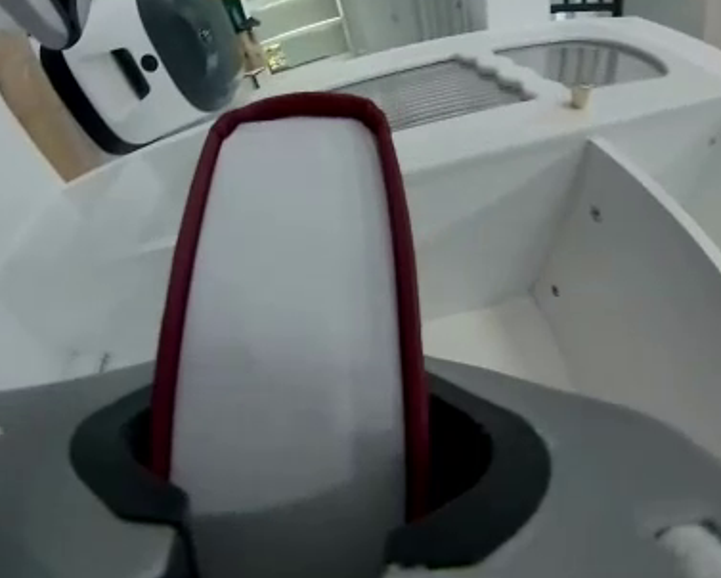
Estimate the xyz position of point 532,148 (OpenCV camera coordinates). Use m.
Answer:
(0.139, -0.101, 0.197)

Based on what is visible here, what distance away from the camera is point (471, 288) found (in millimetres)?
352

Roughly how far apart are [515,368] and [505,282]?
0.104 metres

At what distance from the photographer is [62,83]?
0.413m

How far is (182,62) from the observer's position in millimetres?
523

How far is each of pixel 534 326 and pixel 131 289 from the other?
487 millimetres

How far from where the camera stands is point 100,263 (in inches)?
8.83

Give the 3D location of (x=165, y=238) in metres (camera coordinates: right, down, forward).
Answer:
(-0.177, -0.039, 0.224)

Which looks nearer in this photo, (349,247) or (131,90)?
(349,247)

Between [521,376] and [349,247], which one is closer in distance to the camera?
[349,247]

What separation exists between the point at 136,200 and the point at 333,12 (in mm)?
5089

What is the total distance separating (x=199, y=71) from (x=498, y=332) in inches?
35.99

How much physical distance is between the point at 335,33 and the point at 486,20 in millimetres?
3795

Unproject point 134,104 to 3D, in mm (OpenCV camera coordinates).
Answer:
(-655, -512, 563)

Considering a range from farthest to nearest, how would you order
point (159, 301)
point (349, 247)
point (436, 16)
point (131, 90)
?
point (436, 16)
point (131, 90)
point (159, 301)
point (349, 247)

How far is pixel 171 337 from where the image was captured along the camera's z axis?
0.062 m

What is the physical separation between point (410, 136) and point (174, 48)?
767mm

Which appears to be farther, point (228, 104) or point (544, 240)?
point (228, 104)

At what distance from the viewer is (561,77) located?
9.88 inches

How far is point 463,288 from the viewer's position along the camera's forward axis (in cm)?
35.0

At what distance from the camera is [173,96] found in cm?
59.5

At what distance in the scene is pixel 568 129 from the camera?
0.625 ft

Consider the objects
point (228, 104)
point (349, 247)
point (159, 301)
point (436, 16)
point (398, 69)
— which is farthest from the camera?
point (436, 16)
